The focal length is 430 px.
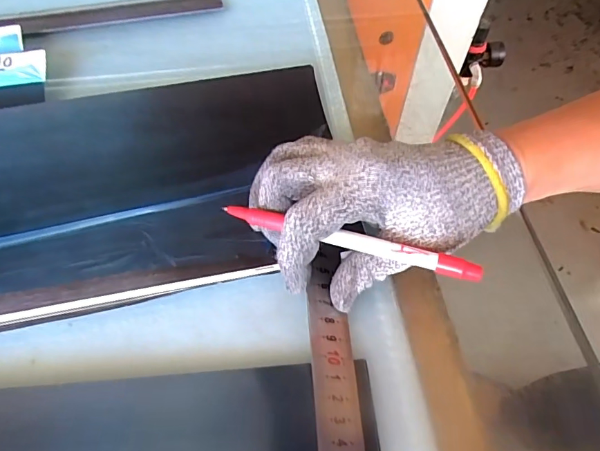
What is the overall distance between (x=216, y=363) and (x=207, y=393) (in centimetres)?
1.5

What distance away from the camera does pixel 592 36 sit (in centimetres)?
186.0

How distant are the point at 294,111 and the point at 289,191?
0.115 m

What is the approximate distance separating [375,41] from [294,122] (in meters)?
0.361

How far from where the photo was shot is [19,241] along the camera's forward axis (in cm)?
26.6

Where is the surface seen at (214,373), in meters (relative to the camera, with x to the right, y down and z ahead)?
(-0.045, 0.078, 0.228)

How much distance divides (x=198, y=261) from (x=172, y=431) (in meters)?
0.093

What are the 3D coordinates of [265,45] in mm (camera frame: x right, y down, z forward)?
(-30, -159, 384)

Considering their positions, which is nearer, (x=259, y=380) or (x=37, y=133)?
(x=259, y=380)

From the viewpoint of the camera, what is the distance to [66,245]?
267mm

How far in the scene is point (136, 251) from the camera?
0.264 metres

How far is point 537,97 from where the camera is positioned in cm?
159.2

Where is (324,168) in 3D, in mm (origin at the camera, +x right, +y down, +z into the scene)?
(13, -31, 233)

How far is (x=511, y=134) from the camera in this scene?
0.832 ft

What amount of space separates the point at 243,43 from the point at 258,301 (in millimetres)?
243

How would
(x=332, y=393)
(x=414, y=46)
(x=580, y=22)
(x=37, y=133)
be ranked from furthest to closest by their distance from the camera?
(x=580, y=22) > (x=414, y=46) > (x=37, y=133) > (x=332, y=393)

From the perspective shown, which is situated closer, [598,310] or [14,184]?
[14,184]

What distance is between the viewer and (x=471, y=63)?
2.340 ft

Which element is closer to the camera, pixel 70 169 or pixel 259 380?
pixel 259 380

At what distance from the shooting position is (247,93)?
32.9cm

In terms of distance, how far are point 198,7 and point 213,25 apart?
2.5cm

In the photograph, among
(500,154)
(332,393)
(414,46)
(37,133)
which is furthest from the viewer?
(414,46)

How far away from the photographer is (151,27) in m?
0.391
